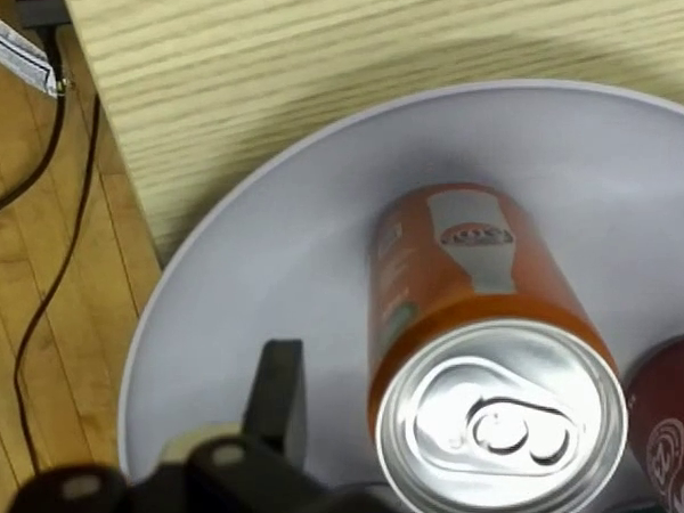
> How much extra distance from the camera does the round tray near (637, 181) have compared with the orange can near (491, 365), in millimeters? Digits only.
89
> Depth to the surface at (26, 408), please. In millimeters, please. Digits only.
1240
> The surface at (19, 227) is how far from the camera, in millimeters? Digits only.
1121
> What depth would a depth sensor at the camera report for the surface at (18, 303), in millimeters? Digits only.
1166
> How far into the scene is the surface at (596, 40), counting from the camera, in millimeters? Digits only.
247
